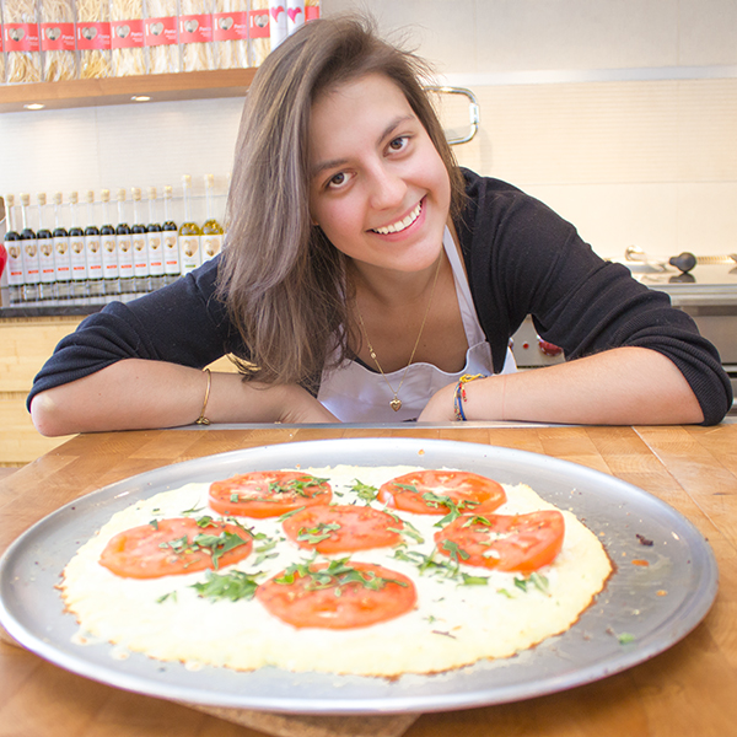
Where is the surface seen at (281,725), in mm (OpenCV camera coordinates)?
(-51, 209, 419)

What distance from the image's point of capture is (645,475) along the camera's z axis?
82 cm

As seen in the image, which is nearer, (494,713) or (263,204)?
(494,713)

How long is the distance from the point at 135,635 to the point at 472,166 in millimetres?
2651

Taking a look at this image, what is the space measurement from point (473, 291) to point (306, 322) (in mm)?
356

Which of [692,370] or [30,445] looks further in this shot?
[30,445]

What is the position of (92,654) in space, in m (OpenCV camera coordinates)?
(-0.19, 0.20, 0.50)

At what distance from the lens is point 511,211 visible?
1367mm

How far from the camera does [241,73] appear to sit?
2.58m

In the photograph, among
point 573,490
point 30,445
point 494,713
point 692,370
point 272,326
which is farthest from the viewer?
point 30,445

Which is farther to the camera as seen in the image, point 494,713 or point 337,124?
point 337,124

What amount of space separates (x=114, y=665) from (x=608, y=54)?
292 centimetres

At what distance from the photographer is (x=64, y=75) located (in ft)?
9.00

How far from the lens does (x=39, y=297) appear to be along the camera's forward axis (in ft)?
8.68

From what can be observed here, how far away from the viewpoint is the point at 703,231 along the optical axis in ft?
9.41

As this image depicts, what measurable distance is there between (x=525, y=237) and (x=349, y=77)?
1.44 feet

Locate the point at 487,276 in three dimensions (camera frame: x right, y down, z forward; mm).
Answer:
(232, -179, 1396)

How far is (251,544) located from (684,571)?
38cm

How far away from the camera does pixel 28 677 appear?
49 centimetres

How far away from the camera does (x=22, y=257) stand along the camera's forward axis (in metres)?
2.75

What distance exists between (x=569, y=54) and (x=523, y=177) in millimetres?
491

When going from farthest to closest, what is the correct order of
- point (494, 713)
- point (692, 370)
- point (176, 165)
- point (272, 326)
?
1. point (176, 165)
2. point (272, 326)
3. point (692, 370)
4. point (494, 713)

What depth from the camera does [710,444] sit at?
940mm
